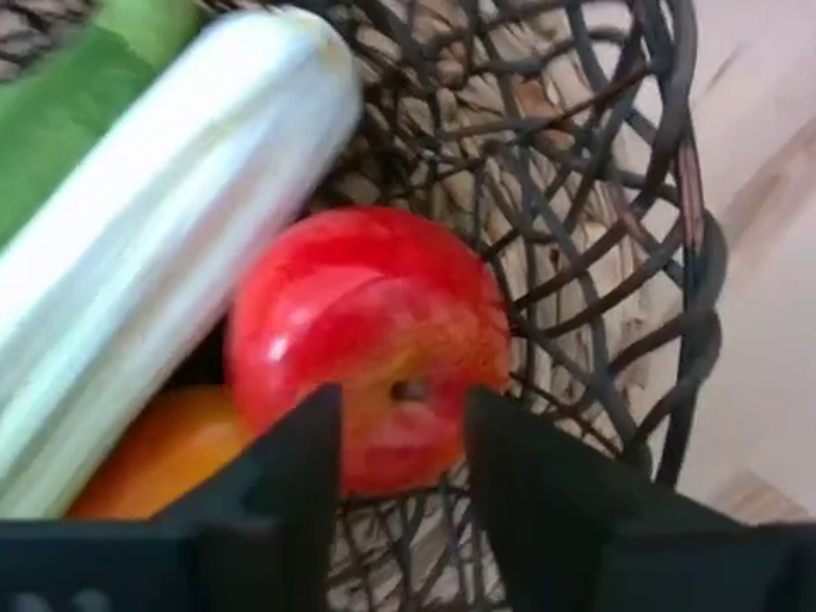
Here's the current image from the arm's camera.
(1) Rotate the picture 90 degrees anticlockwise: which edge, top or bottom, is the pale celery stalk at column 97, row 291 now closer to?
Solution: bottom
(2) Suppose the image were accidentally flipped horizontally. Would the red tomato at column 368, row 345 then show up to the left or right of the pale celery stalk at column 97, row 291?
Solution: left
